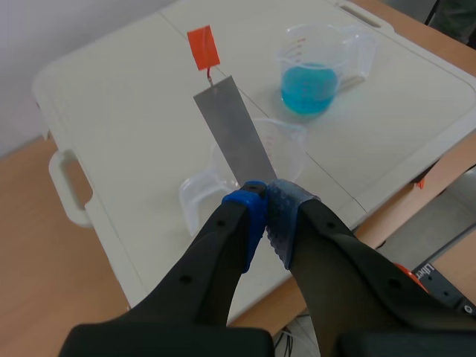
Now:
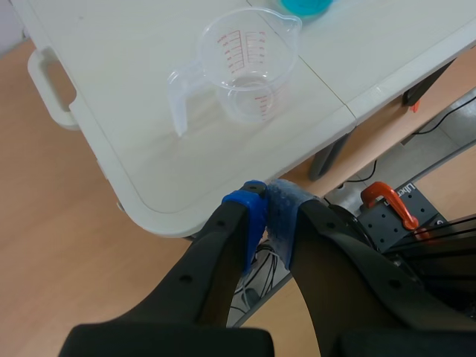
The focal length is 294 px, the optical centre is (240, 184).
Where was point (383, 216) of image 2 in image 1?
hidden
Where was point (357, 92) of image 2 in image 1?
[364, 185]
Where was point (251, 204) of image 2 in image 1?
on the gripper
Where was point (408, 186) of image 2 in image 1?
[426, 267]
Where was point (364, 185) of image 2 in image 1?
hidden
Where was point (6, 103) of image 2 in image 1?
[24, 189]
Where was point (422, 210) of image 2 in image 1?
[446, 293]
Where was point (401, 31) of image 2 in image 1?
[399, 125]
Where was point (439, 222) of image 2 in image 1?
[466, 307]
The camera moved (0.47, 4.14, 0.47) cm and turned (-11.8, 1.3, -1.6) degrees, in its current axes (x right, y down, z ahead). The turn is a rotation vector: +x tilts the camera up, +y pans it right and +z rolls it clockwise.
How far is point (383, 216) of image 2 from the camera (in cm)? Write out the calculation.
In image 1: hidden, so can't triangulate
Estimated depth ≈ 49.6 cm
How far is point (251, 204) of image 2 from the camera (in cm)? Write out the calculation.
In image 1: it moves with the camera, so can't triangulate
Estimated depth ≈ 11.1 cm
